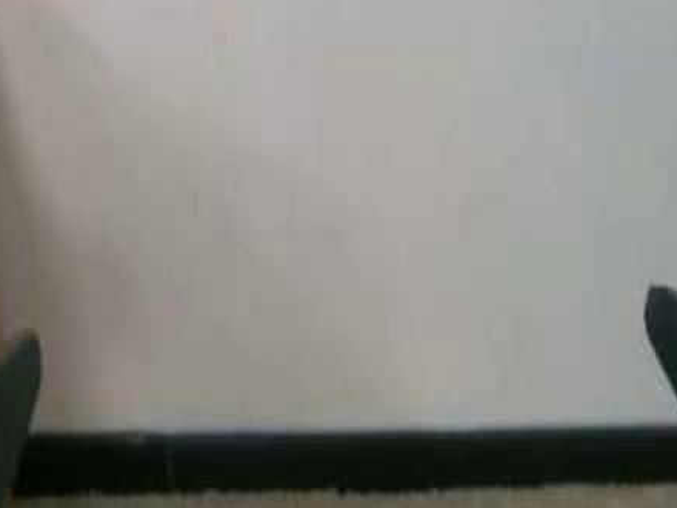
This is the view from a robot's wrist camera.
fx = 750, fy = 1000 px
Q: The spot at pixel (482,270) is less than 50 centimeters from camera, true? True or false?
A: False
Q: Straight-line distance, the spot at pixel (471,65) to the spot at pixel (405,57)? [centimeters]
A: Estimated: 5.7 centimeters.
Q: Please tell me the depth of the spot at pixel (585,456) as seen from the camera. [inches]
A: Approximately 30.7 inches.
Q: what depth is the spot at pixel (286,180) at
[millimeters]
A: 667 millimeters, roughly.
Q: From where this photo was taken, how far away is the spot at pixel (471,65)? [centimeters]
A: Depth: 64.8 centimeters.
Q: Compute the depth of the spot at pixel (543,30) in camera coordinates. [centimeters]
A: 64.3 centimeters, roughly.
